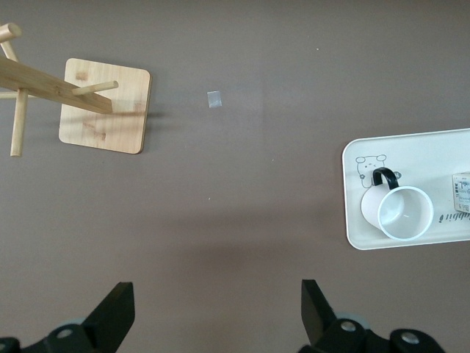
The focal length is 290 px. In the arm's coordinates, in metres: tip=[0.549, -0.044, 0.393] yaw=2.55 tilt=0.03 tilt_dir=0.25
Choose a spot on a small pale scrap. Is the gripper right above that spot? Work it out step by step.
Small pale scrap: pixel (214, 98)
Where the gripper would land: (236, 188)
Error right in the picture ≈ -0.039 m
Error up in the picture ≈ 0.173 m
Picture right, in the arm's axes = (cos(yaw), sin(yaw)) = (cos(2.55), sin(2.55)) = (-0.830, 0.558)
Picture up, in the arm's axes = (-sin(yaw), cos(yaw)) = (-0.558, -0.830)
Move = error right × picture right + error up × picture up = -0.039 × (-0.830, 0.558) + 0.173 × (-0.558, -0.830) = (-0.064, -0.165) m
New position = tip + move = (0.549, -0.044) + (-0.064, -0.165) = (0.485, -0.209) m
Length of the move = √((-0.064)² + (-0.165)²) = 0.177 m
Lined up (within 0.02 m)? 0.177 ≥ 0.02, so no
